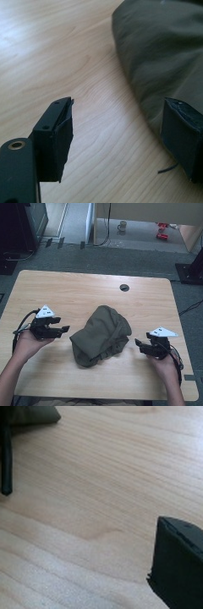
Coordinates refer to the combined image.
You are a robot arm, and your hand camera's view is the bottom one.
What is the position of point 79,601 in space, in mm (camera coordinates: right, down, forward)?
(-10, 42, 134)

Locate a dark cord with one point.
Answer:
[6, 458]

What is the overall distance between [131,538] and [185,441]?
7.8cm

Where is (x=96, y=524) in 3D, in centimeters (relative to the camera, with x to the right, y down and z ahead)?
(-0.3, 0.9, 15.7)

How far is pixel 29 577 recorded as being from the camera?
0.137m

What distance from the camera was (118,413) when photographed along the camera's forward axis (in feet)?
0.675

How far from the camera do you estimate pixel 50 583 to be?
137 mm

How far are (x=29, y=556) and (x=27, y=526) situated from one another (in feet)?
0.057

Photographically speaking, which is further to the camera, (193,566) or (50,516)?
(50,516)

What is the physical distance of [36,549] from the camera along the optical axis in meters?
0.145

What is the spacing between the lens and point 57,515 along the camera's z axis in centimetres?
15.8

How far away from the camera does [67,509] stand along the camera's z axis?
16.0 cm

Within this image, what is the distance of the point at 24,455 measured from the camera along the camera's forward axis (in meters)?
0.178

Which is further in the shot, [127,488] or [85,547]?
[127,488]

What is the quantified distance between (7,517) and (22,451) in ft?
0.157

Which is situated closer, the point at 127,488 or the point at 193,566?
the point at 193,566

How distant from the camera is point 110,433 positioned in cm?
19.5

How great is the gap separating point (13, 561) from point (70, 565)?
0.091 ft
